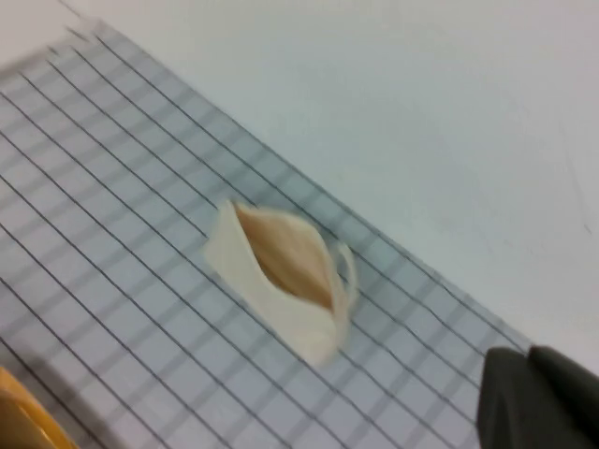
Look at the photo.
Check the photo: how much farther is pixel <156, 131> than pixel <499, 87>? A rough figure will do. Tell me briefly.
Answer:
With pixel <499, 87> set to zero depth, pixel <156, 131> sits at 25 cm.
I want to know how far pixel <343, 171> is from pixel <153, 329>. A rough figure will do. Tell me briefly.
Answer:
Pixel <153, 329> lies at a distance from pixel <343, 171> of about 29 cm.
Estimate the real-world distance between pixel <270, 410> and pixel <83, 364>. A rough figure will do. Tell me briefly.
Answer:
The straight-line distance between pixel <270, 410> and pixel <83, 364> is 19 cm.
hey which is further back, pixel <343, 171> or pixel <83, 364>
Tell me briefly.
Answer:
Comparing pixel <343, 171> with pixel <83, 364>, the object at greater depth is pixel <343, 171>.
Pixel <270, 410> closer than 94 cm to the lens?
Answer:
yes
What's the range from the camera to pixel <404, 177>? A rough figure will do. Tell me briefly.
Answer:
From the lens, pixel <404, 177> is about 63 cm away.
